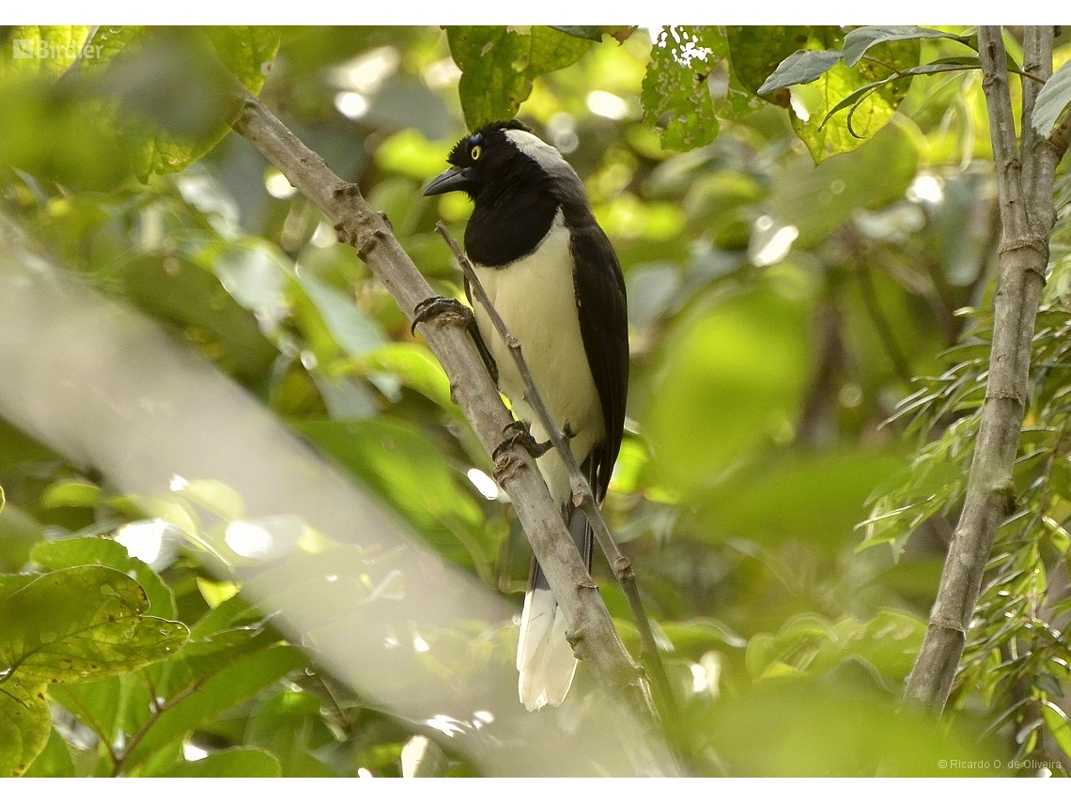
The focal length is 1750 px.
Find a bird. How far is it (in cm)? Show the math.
Position in the image: (551, 334)
Edge pixels: (521, 124), (560, 702)
Apparent span = sqrt((560 - 521)^2 + (702 - 124)^2) = 579 px
Actual span ≈ 31.5 cm
Distance = focal length * actual span / apparent span = 1750 * 31.5 / 579 = 95.2 cm
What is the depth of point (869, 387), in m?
1.12
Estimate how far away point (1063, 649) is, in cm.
63.0
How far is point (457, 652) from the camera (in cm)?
76.5
